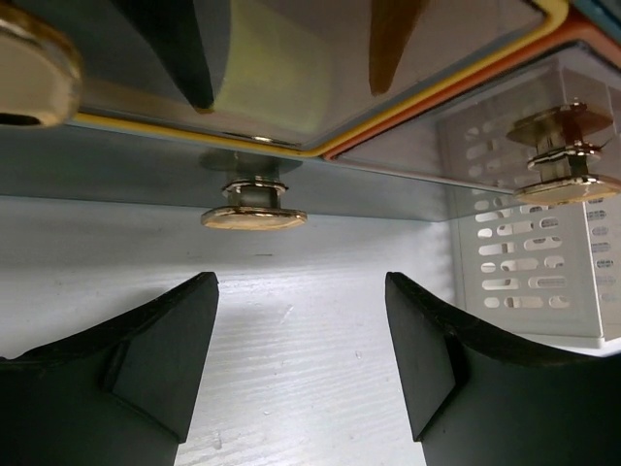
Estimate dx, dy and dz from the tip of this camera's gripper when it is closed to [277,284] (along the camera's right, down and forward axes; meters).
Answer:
(-0.013, 0.008, 0.048)

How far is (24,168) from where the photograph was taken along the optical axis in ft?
0.359

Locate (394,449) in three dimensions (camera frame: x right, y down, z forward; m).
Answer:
(0.049, 0.127, 0.227)

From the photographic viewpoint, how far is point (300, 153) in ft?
0.365

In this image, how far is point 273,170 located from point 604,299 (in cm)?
27.5

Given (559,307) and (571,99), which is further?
(559,307)

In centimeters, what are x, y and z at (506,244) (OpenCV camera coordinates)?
(13.0, 0.4, 25.5)

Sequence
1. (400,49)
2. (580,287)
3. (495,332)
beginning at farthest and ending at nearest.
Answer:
1. (580,287)
2. (495,332)
3. (400,49)

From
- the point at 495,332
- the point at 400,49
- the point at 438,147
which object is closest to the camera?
the point at 400,49

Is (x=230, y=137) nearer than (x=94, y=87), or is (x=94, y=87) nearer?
(x=94, y=87)

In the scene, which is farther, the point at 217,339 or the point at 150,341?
the point at 217,339

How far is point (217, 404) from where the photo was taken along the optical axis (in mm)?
171

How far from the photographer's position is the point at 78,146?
0.095 metres

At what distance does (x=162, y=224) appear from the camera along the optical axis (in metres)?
0.168

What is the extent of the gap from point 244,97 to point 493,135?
0.070 meters

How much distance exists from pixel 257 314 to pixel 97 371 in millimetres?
122

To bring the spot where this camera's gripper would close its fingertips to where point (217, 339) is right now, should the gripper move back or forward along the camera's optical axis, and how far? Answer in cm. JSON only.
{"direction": "forward", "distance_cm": 2.6}

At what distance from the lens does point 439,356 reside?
8.4 centimetres

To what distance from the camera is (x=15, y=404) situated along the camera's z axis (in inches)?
2.04

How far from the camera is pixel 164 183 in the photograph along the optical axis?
133 millimetres

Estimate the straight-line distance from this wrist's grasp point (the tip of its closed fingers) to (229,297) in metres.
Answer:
0.049

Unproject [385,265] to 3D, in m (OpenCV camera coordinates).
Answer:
(0.046, 0.017, 0.244)

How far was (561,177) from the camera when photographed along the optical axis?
12.3cm

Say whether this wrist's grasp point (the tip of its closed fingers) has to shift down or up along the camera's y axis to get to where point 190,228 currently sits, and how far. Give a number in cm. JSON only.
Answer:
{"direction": "up", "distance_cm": 2.1}

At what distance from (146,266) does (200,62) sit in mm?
119

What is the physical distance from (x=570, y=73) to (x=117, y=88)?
8.7cm

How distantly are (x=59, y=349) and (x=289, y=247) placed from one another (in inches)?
5.37
